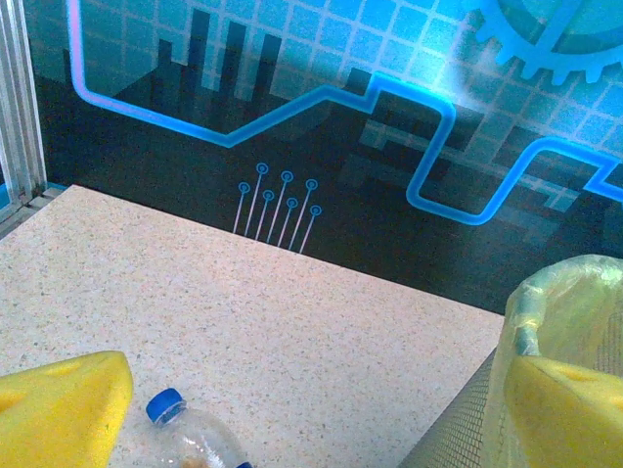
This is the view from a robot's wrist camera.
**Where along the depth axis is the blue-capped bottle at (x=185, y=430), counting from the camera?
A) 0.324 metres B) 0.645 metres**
A) 0.324 metres

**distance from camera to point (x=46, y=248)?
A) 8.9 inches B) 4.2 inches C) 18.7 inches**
C) 18.7 inches

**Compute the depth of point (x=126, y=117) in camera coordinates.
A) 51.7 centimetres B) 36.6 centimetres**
A) 51.7 centimetres

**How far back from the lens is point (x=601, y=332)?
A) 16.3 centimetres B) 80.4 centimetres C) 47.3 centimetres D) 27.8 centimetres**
D) 27.8 centimetres

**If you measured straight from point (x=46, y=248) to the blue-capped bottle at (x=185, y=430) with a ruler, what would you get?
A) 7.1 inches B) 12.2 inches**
B) 12.2 inches

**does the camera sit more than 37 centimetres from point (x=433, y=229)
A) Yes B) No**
A) Yes

